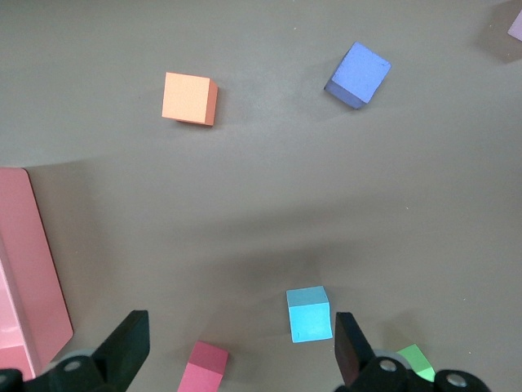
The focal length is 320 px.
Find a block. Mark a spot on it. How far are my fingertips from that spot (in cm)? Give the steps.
Where the fingertips would meet: pixel (243, 319), depth ≈ 16.4 cm
Block: pixel (361, 71), depth ≈ 41.7 cm
Forward = object depth − fingertip depth = 41.7 − 16.4 = 25.3 cm
Right of the fingertips ≈ 14.1 cm
Down from the fingertips ≈ -23.2 cm
Total distance = √(forward² + right² + down²) = √(25.3² + 14.1² + (-23.2)²) = 37.1 cm
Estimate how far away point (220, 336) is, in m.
0.546
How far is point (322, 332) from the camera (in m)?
0.476
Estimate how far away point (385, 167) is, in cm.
49.5
